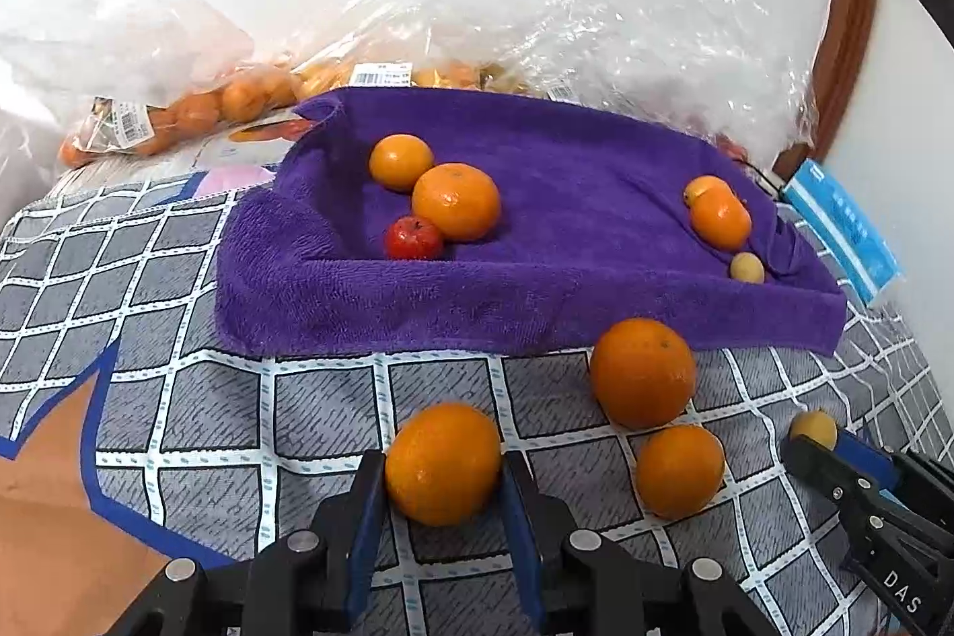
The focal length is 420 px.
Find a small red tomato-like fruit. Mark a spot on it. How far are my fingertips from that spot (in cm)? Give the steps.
Where the fingertips would meet: at (440, 465), depth ≈ 13.1 cm
Small red tomato-like fruit: at (413, 237), depth ≈ 16.6 cm
Ahead = object depth - fingertip depth = 16.6 - 13.1 = 3.5 cm
Right of the fingertips ≈ -1.1 cm
Down from the fingertips ≈ -8.4 cm
Straight-line distance = √(ahead² + right² + down²) = √(3.5² + (-1.1)² + (-8.4)²) = 9.2 cm
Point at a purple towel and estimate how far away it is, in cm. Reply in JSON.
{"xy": [592, 243], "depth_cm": 20.7}
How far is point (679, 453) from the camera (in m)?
0.12
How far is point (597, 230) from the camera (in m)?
0.22
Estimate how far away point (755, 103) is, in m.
0.32
